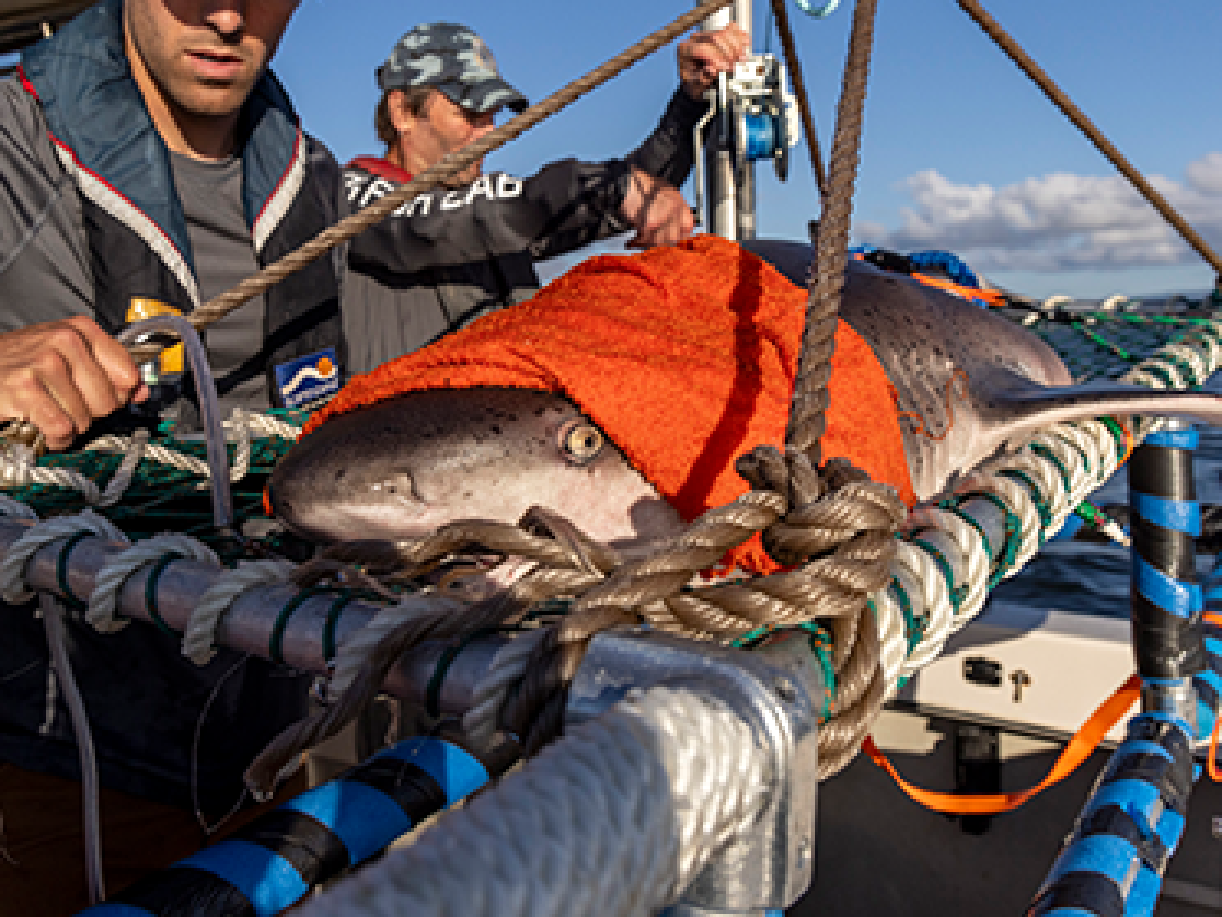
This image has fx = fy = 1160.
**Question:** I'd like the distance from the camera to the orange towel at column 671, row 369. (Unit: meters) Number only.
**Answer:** 1.028

